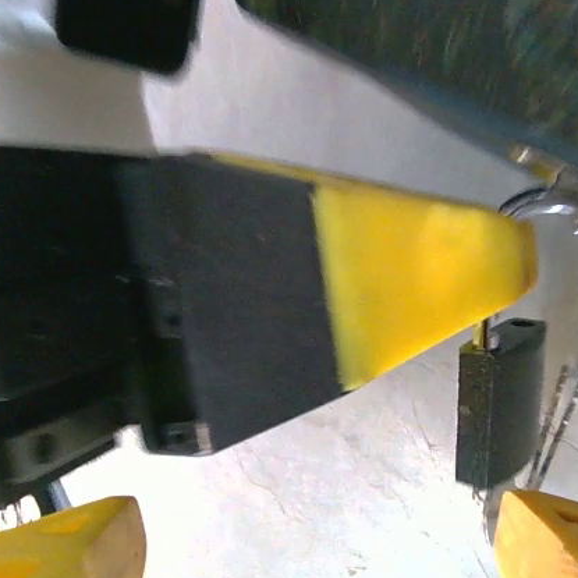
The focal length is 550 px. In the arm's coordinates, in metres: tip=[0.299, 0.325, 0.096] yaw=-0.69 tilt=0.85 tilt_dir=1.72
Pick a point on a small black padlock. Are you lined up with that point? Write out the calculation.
Small black padlock: at (497, 400)
Where the gripper would land if it went straight down: (510, 450)
Offset right in the picture ≈ 0.018 m (measured in the arm's xy plane; from this camera angle, the point appears left of the landing spot)
Offset up in the picture ≈ 0.019 m
Picture right, in the arm's axes = (cos(yaw), sin(yaw)) = (cos(-0.69), sin(-0.69)) = (0.771, -0.637)
Picture up, in the arm's axes = (-sin(yaw), cos(yaw)) = (0.637, 0.771)
Move = offset right × picture right + offset up × picture up = 0.018 × (0.771, -0.637) + 0.019 × (0.637, 0.771) = (0.026, 0.003) m
Target = tip + move = (0.299, 0.325) + (0.026, 0.003) = (0.325, 0.328) m
Distance to move = √(0.026² + 0.003²) = 0.026 m
Lined up (within 0.02 m)? 0.026 ≥ 0.02, so no
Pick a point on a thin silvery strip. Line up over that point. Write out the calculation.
Thin silvery strip: at (560, 417)
Where the gripper would land if it went straight down: (510, 450)
Offset right in the picture ≈ 0.015 m
Offset up in the picture ≈ 0.011 m
Picture right, in the arm's axes = (cos(yaw), sin(yaw)) = (cos(-0.69), sin(-0.69)) = (0.771, -0.637)
Picture up, in the arm's axes = (-sin(yaw), cos(yaw)) = (0.637, 0.771)
Move = offset right × picture right + offset up × picture up = 0.015 × (0.771, -0.637) + 0.011 × (0.637, 0.771) = (0.019, -0.001) m
Target = tip + move = (0.299, 0.325) + (0.019, -0.001) = (0.318, 0.324) m
Distance to move = √(0.019² + (-0.001)²) = 0.019 m
Lined up before moving (within 0.02 m)? 0.019 < 0.02, so yes
